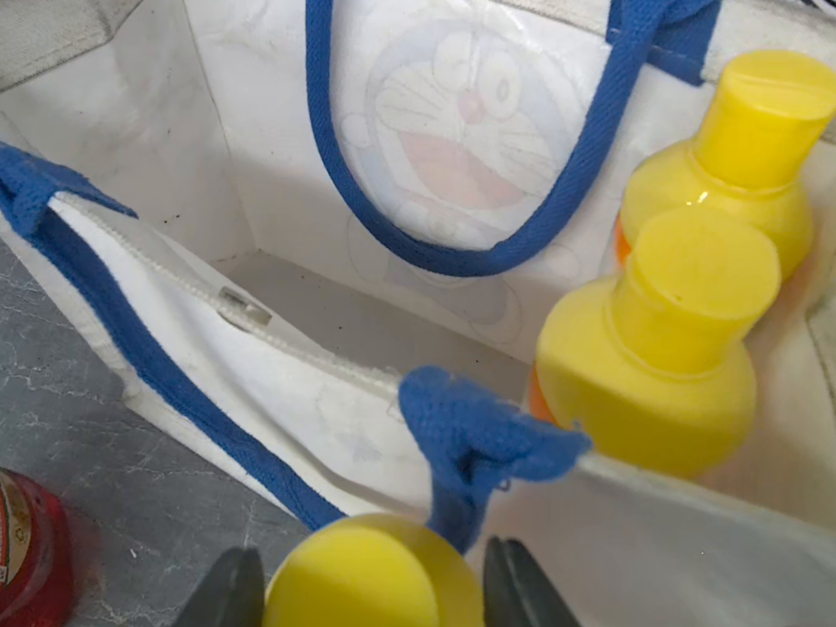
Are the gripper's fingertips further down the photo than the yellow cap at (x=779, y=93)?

Yes.

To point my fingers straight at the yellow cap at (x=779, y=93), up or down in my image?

Up.

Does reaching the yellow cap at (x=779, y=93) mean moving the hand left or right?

Right.

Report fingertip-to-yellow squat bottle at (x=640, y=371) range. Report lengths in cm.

About 7.7 cm.

